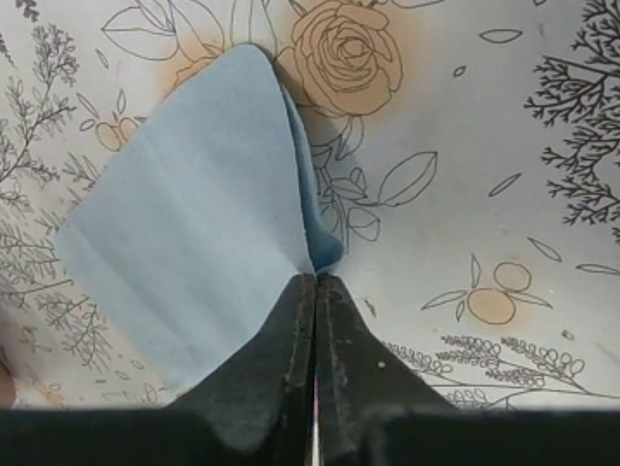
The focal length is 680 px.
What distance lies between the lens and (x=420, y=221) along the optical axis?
0.158m

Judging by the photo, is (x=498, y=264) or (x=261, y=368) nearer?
(x=261, y=368)

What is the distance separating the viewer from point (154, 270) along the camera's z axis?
222 millimetres

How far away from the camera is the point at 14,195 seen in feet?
0.810

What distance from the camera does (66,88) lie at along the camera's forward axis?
20.0 cm

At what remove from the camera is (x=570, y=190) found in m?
0.134

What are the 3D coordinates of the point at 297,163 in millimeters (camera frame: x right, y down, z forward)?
(-3, -17, 165)

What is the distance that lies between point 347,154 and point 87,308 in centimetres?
14.8

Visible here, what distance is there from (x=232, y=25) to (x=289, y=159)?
0.034 metres

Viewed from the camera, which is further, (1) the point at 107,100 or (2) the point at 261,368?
(1) the point at 107,100

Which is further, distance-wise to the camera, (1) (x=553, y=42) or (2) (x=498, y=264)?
(2) (x=498, y=264)

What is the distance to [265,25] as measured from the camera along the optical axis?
15.1 cm

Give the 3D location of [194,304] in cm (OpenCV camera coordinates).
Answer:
(-3.7, 2.3, 22.0)

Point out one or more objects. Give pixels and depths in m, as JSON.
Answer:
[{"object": "light blue cloth", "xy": [194, 220], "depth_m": 0.197}]

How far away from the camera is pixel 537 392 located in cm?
16.7

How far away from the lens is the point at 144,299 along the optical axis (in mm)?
234

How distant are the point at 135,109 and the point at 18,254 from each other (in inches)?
4.42

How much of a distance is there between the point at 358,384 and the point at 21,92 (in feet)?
0.560
